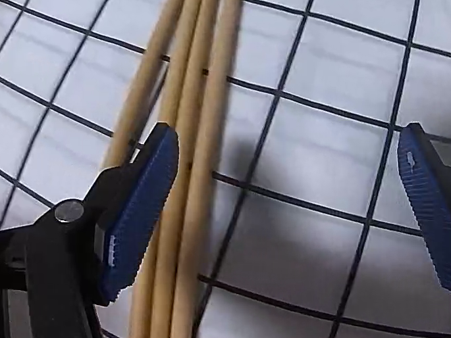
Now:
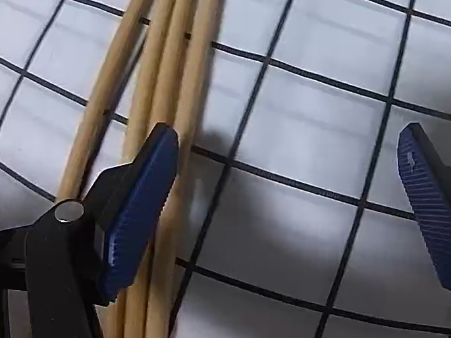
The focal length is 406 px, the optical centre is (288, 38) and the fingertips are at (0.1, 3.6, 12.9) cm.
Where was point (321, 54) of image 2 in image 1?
[328, 86]
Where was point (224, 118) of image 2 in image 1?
[240, 146]
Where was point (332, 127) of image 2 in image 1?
[339, 152]
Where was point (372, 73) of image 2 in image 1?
[375, 102]
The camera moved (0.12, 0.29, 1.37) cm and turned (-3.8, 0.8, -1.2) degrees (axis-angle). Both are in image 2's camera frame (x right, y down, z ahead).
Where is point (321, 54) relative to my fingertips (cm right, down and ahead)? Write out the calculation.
Same point in image 1: (328, 86)
Lens distortion: small
With the camera's turn undone = (328, 86) rotated by (3.8, -0.8, 1.2) degrees = (321, 60)
Disparity in y = 60 - 54 = 6 px, too small to triangulate
Estimated depth ≈ 14.9 cm
Right of the camera = (x - centre x) × depth / focal length = (321 - 288) × 14.9 / 406 = 1.2 cm
Down from the camera = (y - centre y) × depth / focal length = (54 - 38) × 14.9 / 406 = 0.6 cm
From the fingertips = (right, down, depth) - fingertips = (1.2, 0.6, 14.9) - (0.1, 3.6, 12.9) = (1.1, -3.0, 2.0) cm
Between the fingers? no
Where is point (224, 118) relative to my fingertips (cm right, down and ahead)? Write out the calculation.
Same point in image 1: (240, 146)
Lens distortion: small
With the camera's turn undone = (240, 146) rotated by (3.8, -0.8, 1.2) degrees = (233, 117)
Disparity in x = 233 - 224 = 9 px, too small to triangulate
Estimated depth ≈ 13.7 cm
Right of the camera = (x - centre x) × depth / focal length = (224 - 288) × 13.7 / 406 = -2.2 cm
Down from the camera = (y - centre y) × depth / focal length = (118 - 38) × 13.7 / 406 = 2.7 cm
From the fingertips = (right, down, depth) - fingertips = (-2.2, 2.7, 13.7) - (0.1, 3.6, 12.9) = (-2.3, -0.9, 0.8) cm
Between the fingers? maybe
